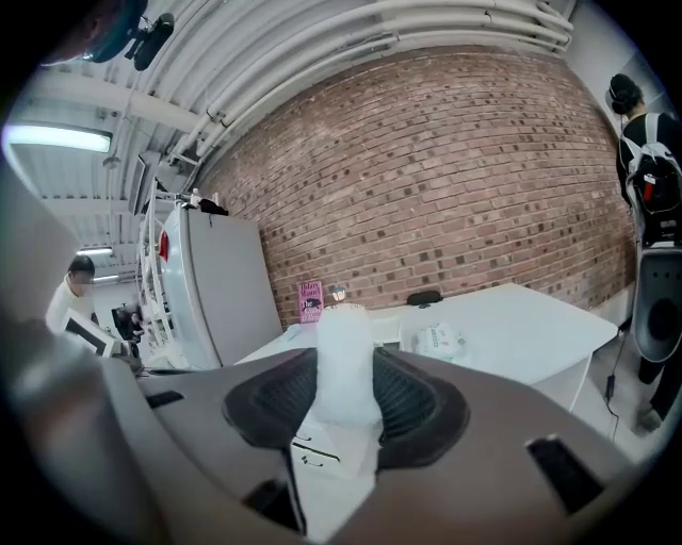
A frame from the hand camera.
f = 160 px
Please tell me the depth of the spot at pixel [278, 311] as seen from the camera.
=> About 114.0 centimeters
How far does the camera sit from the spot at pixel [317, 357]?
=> About 10.4 centimeters
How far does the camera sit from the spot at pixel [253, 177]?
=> About 111.8 centimeters
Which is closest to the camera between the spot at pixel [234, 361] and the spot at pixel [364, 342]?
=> The spot at pixel [364, 342]
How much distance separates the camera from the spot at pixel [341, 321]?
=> About 11.2 centimeters
